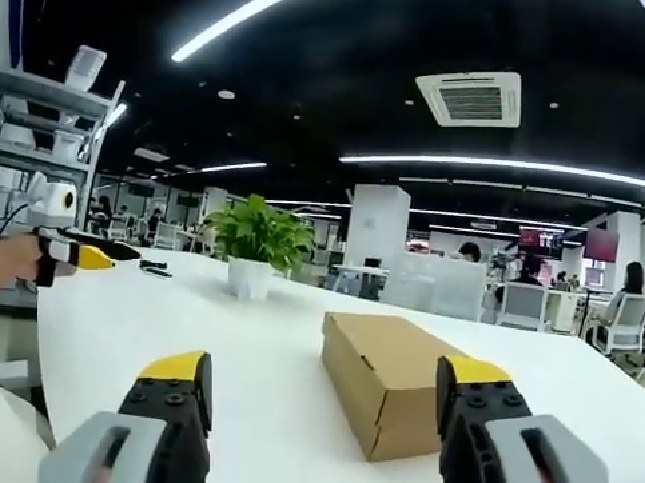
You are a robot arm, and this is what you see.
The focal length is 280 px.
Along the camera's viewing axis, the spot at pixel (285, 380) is 38.3cm out.
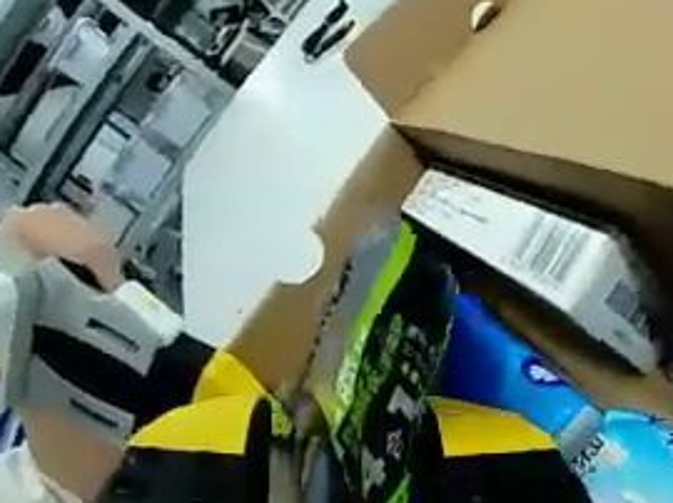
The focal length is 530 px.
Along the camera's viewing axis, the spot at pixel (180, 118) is 225.4cm out.
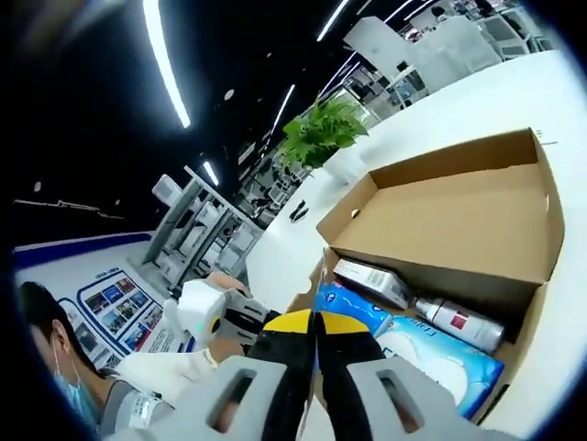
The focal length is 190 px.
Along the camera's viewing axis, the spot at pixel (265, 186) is 520.7cm out.
